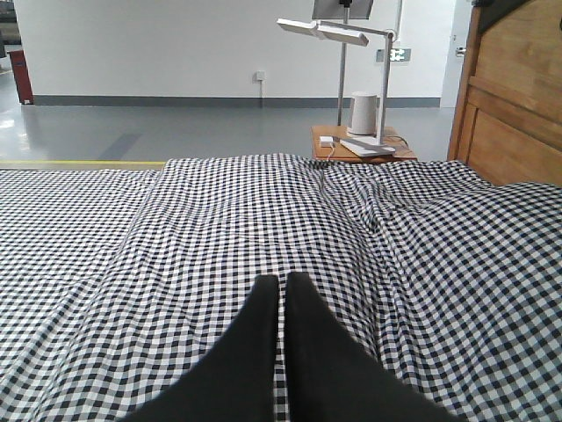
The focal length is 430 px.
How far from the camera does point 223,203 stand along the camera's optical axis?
3.534 feet

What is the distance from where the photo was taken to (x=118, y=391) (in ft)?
1.855

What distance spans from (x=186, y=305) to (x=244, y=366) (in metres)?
0.672

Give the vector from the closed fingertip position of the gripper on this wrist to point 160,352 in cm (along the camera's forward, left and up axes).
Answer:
(49.1, 17.0, -18.6)

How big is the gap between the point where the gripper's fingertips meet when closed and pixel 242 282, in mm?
658

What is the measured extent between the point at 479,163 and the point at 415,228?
0.690 m

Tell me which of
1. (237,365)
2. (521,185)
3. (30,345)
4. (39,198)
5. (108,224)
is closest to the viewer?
(237,365)

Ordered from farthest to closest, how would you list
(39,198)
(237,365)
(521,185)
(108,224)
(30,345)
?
(39,198), (108,224), (521,185), (30,345), (237,365)

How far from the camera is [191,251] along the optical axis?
34.14 inches

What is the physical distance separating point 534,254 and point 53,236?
1.070m

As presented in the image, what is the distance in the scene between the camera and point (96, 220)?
1195 millimetres

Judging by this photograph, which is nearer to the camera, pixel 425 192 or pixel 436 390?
pixel 436 390

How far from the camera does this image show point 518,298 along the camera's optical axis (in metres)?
0.668

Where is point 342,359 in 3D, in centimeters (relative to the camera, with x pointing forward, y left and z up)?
(7.9, -1.1, -2.9)

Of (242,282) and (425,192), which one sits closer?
(242,282)

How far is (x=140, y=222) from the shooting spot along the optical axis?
101.9 cm

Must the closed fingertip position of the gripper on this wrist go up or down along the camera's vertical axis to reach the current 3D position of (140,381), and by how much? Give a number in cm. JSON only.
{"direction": "down", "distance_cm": 21.1}

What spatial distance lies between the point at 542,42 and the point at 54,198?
55.64 inches

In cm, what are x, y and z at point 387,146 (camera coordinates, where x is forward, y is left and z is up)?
(177.9, -43.6, 21.2)

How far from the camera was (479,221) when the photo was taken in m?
0.842

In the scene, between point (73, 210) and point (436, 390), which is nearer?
point (436, 390)

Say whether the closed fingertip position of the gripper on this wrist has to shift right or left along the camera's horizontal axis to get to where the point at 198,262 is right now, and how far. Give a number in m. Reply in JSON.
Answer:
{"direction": "left", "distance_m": 0.157}

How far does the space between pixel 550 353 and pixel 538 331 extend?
34 mm

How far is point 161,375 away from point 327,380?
22.67 inches

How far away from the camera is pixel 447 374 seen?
0.654 meters

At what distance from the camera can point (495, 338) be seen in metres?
0.649

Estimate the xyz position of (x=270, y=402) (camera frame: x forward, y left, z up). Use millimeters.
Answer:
(68, 2, -32)
